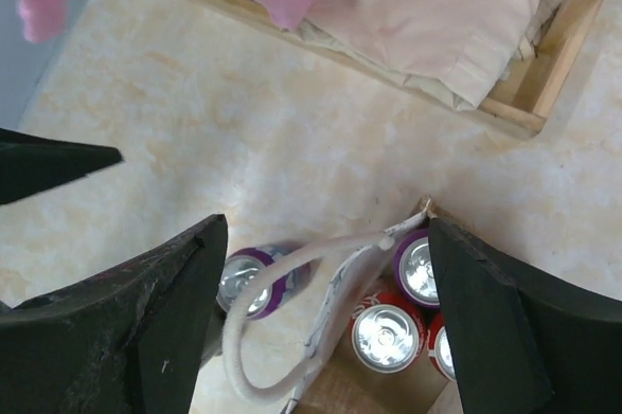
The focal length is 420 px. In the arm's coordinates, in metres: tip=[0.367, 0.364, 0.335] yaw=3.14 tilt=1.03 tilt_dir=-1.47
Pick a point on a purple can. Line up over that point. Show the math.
Purple can: pixel (246, 263)
Spot straight below the gripper: (381, 225)
Error right in the image: about -0.113 m
Error up in the image: about -0.034 m
Image right, in the arm's axes = (cos(yaw), sin(yaw)) = (cos(3.14), sin(3.14)) = (-1.000, 0.002)
Image up, in the arm's axes = (-sin(yaw), cos(yaw)) = (-0.002, -1.000)
Move = error right * image right + error up * image up = -0.113 * (-1.000, 0.002) + (-0.034) * (-0.002, -1.000) = (0.113, 0.034) m
Goal = tip + move = (0.367, 0.364) + (0.113, 0.034) = (0.480, 0.398) m
Length of the move = sqrt(0.113^2 + 0.034^2) = 0.118 m
Lined up to begin with (within 0.02 m)? 0.118 >= 0.02, so no
